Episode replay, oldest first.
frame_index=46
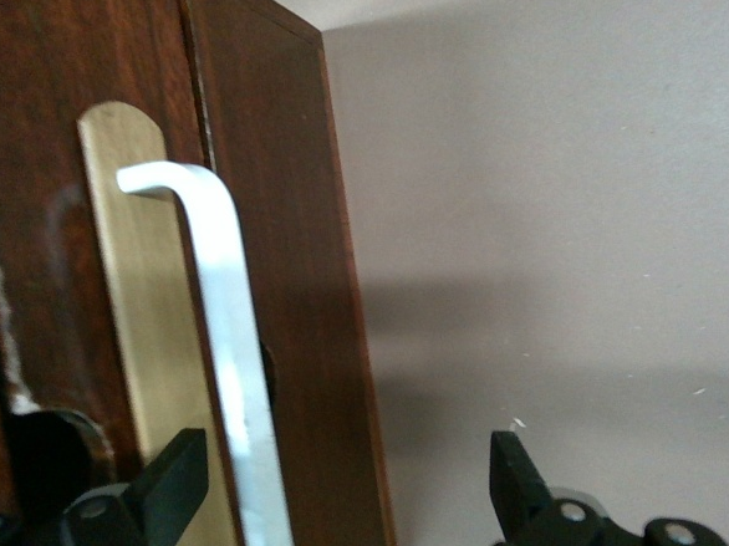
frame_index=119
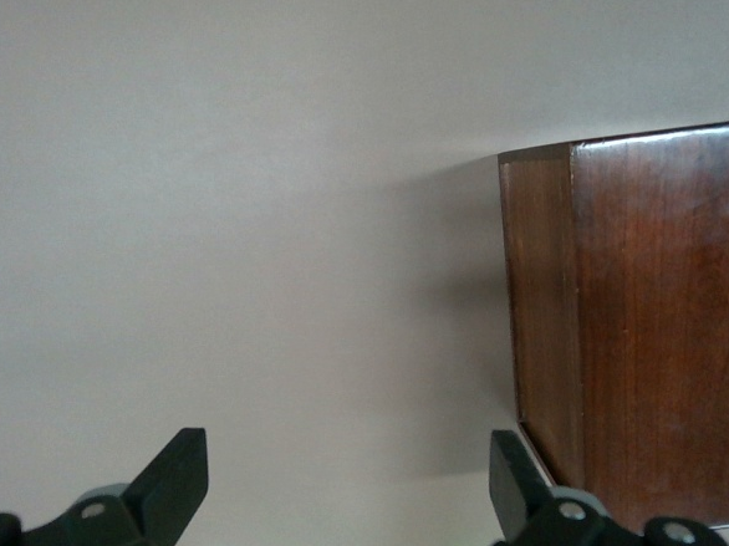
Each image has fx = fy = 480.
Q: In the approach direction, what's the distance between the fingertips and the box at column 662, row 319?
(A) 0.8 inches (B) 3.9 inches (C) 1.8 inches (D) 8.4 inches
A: (D)
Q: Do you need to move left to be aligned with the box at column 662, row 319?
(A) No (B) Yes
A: (A)
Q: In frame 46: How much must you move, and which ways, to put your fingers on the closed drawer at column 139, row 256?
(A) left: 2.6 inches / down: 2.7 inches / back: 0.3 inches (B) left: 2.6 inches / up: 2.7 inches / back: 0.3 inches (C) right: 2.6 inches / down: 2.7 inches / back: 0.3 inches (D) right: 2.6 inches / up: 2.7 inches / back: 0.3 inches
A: (B)
